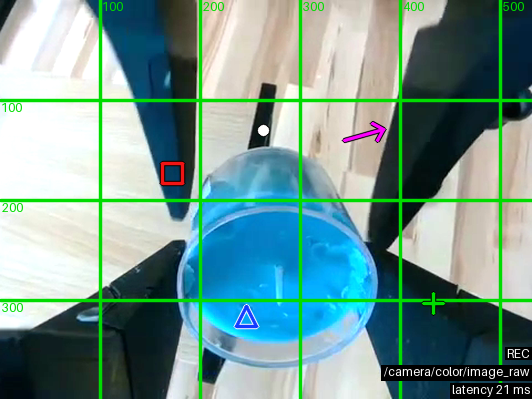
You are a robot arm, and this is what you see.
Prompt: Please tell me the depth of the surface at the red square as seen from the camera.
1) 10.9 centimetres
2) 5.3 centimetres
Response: 1)

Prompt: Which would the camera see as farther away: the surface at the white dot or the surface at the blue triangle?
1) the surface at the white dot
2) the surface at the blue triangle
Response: 1)

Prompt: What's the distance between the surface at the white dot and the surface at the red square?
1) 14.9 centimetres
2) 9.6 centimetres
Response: 1)

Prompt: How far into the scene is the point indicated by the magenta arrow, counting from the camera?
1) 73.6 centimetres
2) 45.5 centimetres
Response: 2)

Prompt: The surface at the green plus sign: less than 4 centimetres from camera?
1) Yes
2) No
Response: 2)

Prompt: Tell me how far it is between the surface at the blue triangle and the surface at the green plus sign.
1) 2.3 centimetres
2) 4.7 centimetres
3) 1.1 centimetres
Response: 2)

